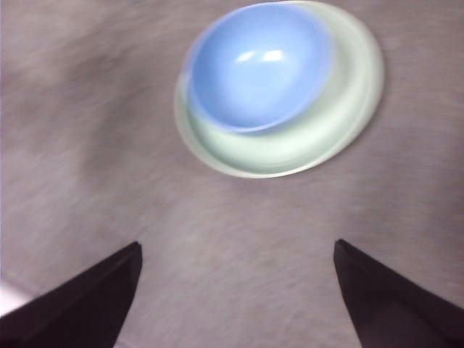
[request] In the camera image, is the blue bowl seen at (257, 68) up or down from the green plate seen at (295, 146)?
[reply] up
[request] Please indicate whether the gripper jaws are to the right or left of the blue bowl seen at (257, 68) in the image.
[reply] left
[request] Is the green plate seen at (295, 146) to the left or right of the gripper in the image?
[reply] right
